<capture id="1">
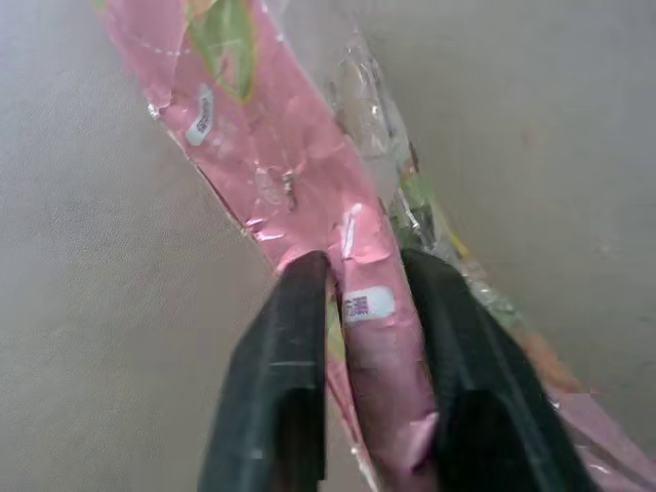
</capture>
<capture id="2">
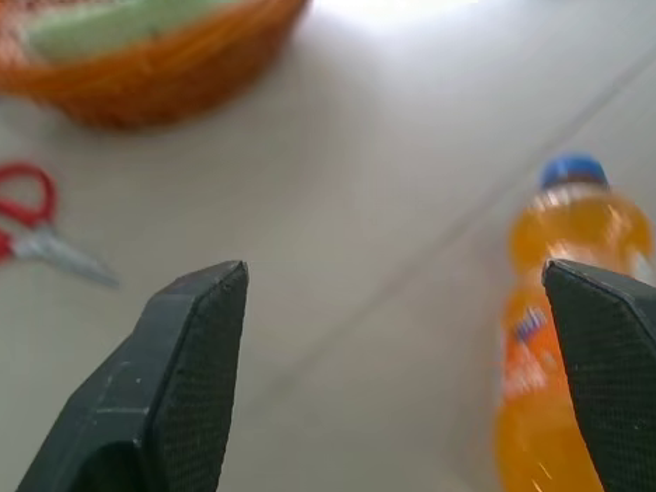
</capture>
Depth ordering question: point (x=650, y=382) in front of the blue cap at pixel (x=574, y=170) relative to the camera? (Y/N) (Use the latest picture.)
Y
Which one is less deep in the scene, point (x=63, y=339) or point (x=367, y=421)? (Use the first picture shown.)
Point (x=367, y=421) is the nearer one.
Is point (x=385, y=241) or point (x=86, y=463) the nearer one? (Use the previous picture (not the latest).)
Point (x=385, y=241) sits closer.
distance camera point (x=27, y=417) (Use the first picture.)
It's 10.9 centimeters away.
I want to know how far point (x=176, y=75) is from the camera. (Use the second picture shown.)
Roughly 33.0 centimeters from the viewpoint.
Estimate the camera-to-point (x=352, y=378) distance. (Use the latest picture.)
It's 23.7 centimeters away.
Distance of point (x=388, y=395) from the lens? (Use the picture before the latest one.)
That's 6.7 centimeters.
